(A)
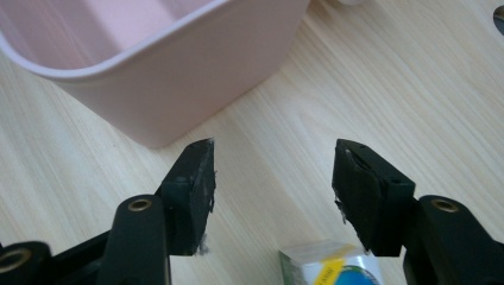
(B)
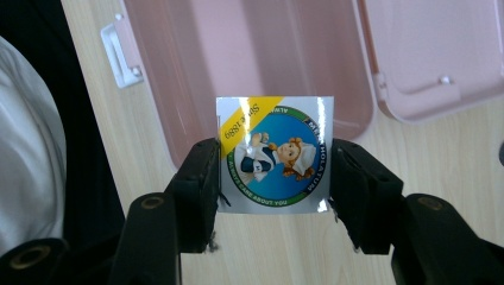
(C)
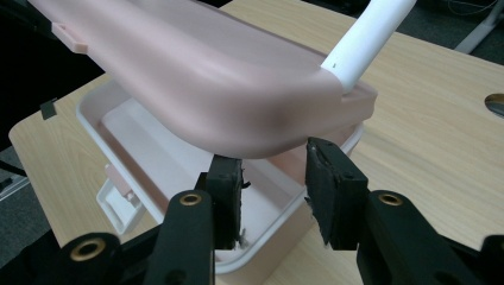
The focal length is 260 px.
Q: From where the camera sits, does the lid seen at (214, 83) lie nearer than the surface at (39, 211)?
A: Yep
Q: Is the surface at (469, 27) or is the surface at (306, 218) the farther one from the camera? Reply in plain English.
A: The surface at (469, 27) is the more distant one.
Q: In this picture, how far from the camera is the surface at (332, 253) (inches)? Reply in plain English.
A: Roughly 10.1 in.
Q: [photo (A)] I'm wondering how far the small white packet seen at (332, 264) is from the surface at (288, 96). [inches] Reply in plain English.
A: About 5.5 in, straight-line.
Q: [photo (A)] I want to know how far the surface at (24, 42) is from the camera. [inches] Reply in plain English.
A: Approximately 3.9 in.
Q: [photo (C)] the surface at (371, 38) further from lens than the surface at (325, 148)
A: Yep
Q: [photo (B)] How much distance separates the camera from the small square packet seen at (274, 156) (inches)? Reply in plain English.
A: Roughly 3.8 in from the viewpoint.
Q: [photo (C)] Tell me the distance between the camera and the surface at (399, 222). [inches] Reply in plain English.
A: Looks like 2.4 in.
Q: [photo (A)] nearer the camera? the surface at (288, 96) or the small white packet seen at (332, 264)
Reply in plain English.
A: The small white packet seen at (332, 264) is closer.
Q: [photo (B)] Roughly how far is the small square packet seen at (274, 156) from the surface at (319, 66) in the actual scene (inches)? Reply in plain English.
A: Roughly 9.4 in in a straight line.
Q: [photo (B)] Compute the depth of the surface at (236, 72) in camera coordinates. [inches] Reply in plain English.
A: Roughly 11.8 in.
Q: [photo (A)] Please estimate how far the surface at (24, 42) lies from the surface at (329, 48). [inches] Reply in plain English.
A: Roughly 8.9 in in a straight line.
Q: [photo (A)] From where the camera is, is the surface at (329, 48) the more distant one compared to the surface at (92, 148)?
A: Yep
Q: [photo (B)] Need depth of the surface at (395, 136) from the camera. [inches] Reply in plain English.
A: I'd estimate 12.7 in.
